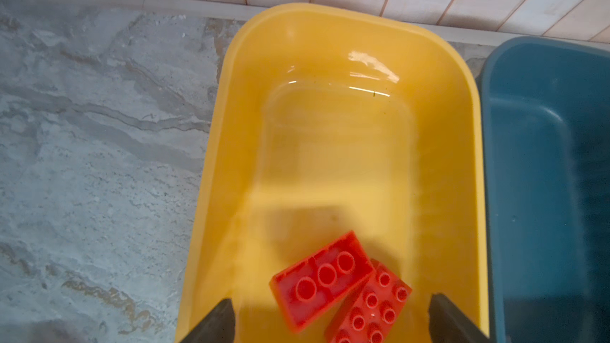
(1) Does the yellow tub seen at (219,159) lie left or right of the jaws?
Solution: left
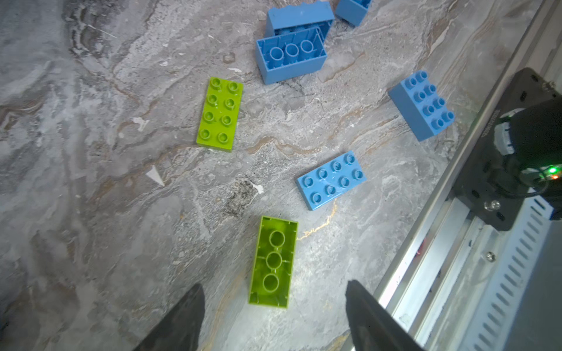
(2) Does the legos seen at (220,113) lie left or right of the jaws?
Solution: left
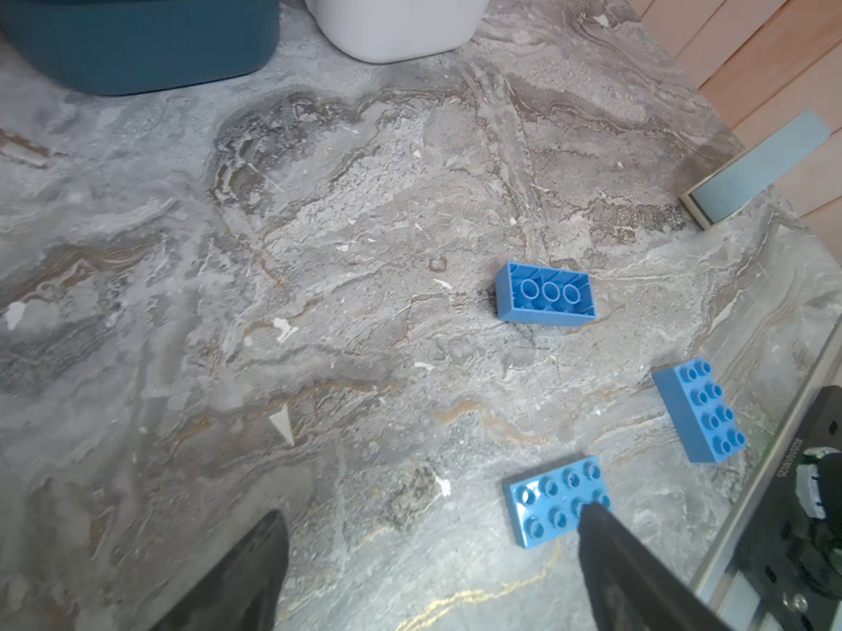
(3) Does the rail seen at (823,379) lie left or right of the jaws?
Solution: right
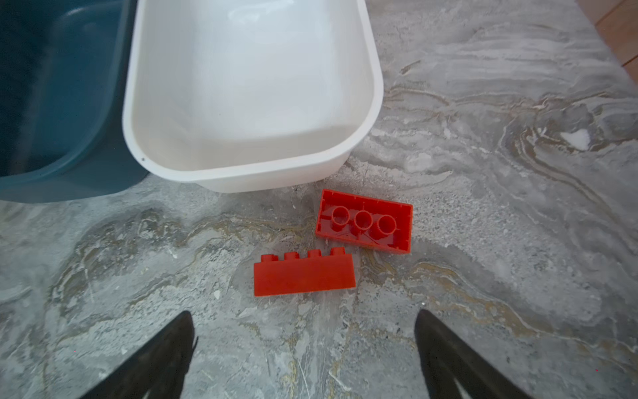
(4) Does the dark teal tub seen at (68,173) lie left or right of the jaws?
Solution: left
